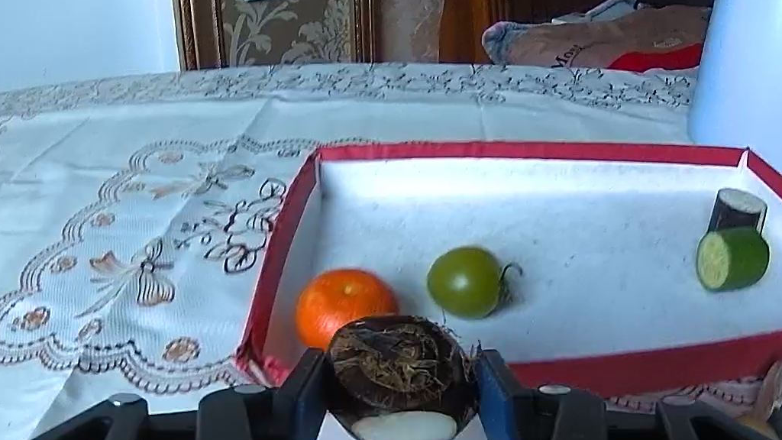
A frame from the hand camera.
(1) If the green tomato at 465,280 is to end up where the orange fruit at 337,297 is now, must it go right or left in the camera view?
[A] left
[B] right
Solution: [A]
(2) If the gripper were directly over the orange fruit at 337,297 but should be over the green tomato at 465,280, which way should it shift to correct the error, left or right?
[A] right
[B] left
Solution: [A]
